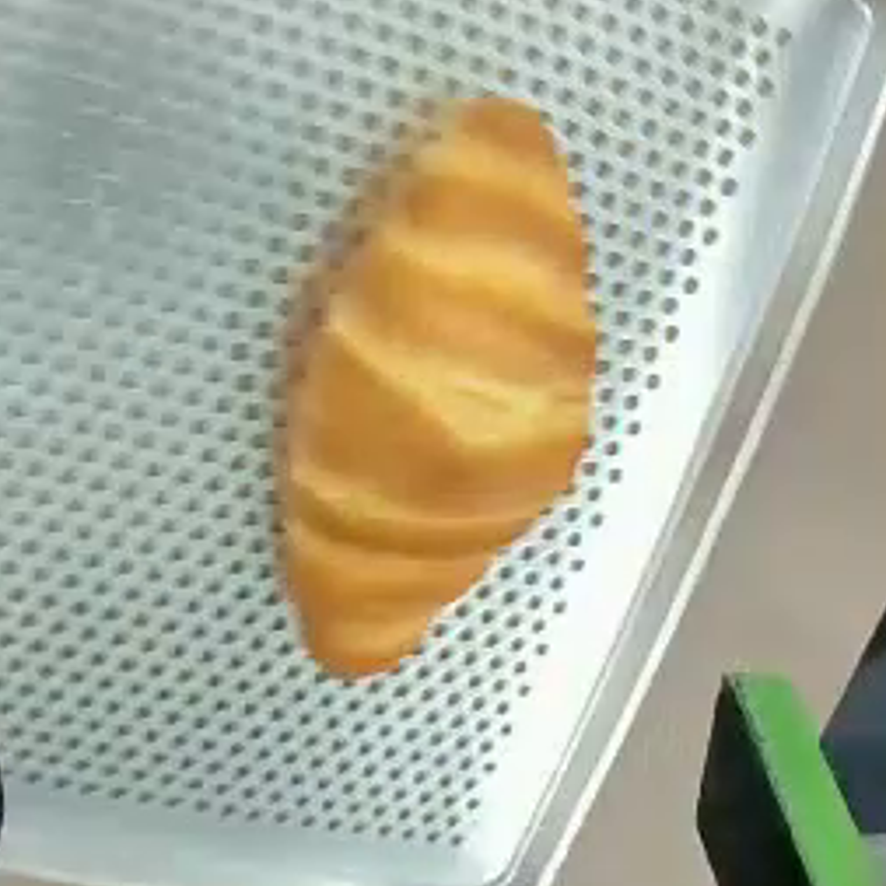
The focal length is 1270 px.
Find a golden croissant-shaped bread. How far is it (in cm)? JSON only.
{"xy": [439, 393], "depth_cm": 27.0}
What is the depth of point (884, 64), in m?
0.308
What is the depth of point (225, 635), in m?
0.333
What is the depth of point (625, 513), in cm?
34.3
